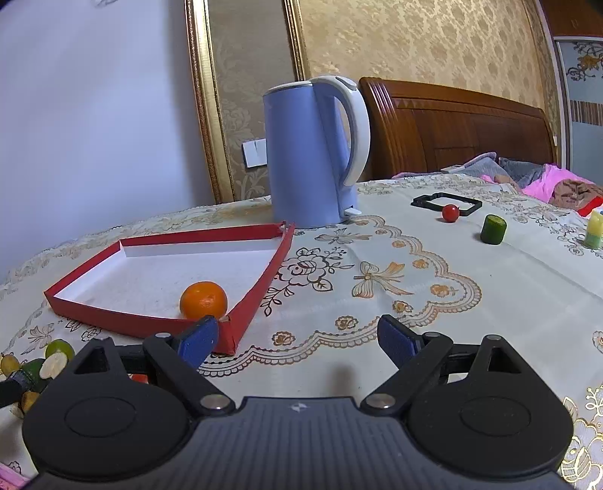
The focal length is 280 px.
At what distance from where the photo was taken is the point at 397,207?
48.3 centimetres

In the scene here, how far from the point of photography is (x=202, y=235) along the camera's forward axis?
1.263 ft

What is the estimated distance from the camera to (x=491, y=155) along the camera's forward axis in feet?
3.69

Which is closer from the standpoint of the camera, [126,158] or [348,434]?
[348,434]

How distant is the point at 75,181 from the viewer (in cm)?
79.9

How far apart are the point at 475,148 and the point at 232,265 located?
1.36m

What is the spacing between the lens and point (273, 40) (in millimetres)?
794

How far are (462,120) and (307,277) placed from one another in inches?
51.18

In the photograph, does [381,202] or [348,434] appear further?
[381,202]

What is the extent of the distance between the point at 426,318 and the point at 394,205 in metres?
0.32

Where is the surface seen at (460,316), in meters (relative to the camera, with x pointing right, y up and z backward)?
(0.134, -0.054, -0.201)

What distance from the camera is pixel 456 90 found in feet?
3.57

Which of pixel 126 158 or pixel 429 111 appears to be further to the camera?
pixel 429 111

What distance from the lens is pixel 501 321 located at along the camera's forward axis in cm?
18.1

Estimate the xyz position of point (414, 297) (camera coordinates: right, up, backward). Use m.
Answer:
(0.105, -0.042, -0.237)

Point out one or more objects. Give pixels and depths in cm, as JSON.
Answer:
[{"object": "green cylinder", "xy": [494, 229], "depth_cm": 29.3}, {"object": "red ball", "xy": [450, 213], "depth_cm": 37.7}, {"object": "dark wooden headboard", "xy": [452, 128], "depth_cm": 108.1}]

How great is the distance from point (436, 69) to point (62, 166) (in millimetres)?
1714

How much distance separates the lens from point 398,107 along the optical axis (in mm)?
980
